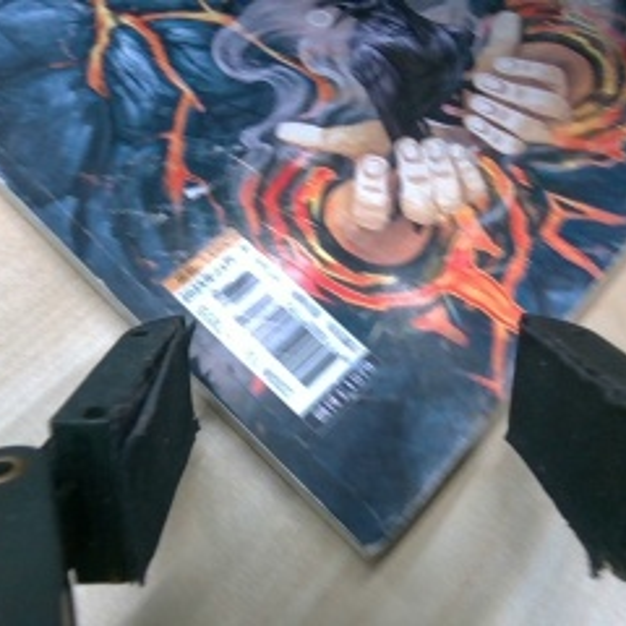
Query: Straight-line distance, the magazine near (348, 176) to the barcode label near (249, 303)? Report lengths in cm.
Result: 4.1 centimetres.
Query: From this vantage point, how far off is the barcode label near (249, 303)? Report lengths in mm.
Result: 114 millimetres.
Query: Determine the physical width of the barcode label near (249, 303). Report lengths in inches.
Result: 0.7 inches.
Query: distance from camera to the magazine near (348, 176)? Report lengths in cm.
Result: 13.2 centimetres.
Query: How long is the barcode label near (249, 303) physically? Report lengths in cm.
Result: 4.0 centimetres.
